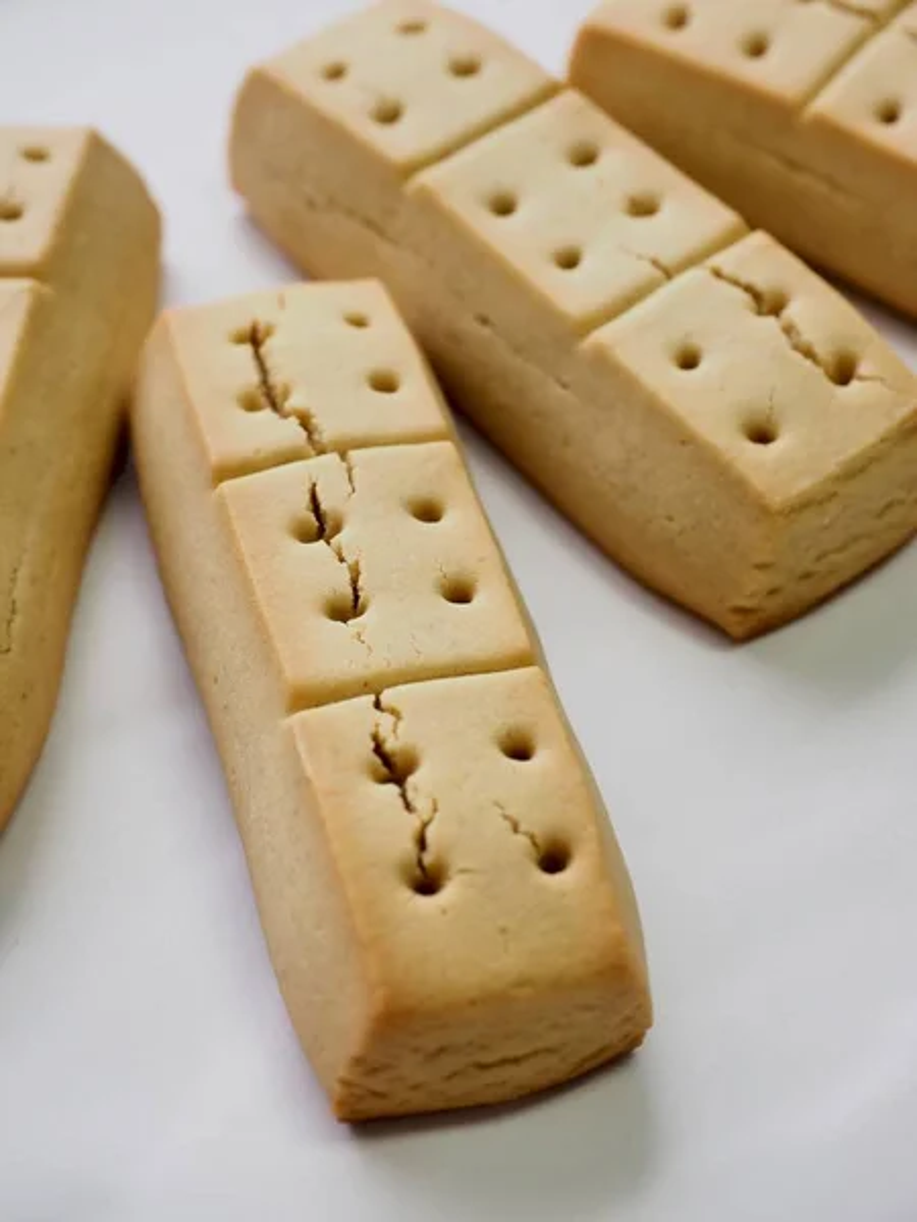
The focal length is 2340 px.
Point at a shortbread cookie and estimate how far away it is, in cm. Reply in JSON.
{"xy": [378, 709], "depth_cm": 19.5}
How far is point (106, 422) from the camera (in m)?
0.231
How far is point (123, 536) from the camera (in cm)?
22.9
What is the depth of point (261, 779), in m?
0.198
